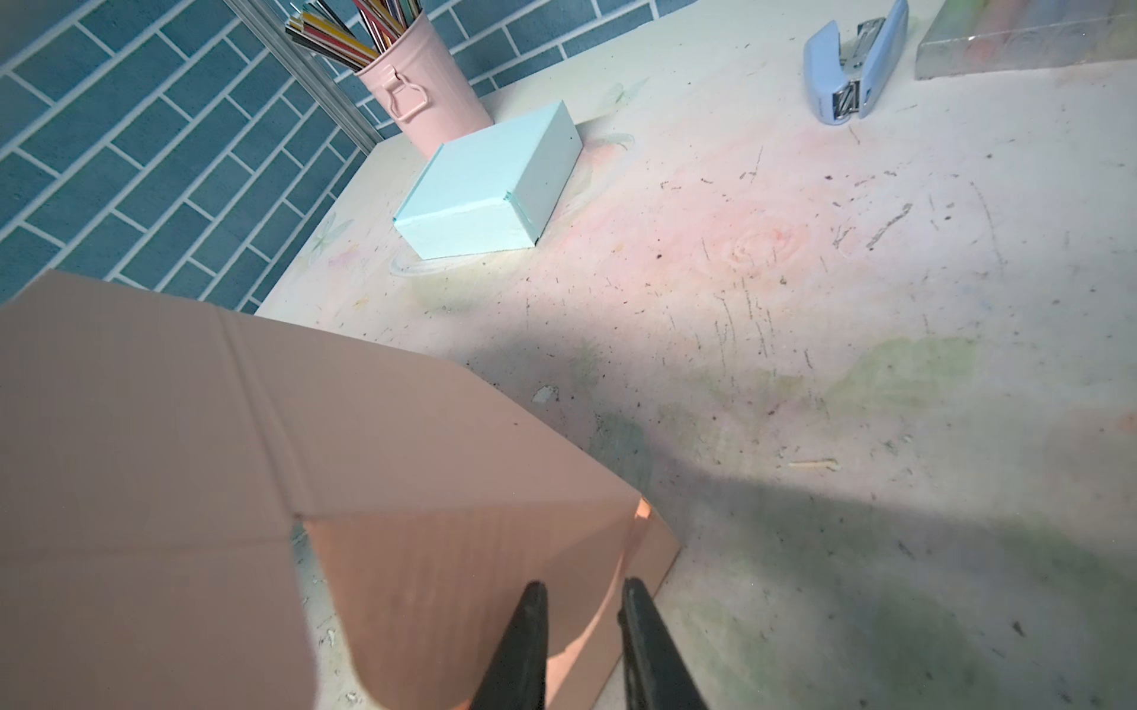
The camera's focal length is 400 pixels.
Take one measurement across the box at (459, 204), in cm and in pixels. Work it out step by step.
Real span ≈ 17.0 cm
Endpoints: (396, 227), (574, 164)
Apparent span = √((574 - 396)² + (227 - 164)²) = 189 px
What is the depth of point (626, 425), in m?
0.201
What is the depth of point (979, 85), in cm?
19.9
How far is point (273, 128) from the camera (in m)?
0.648
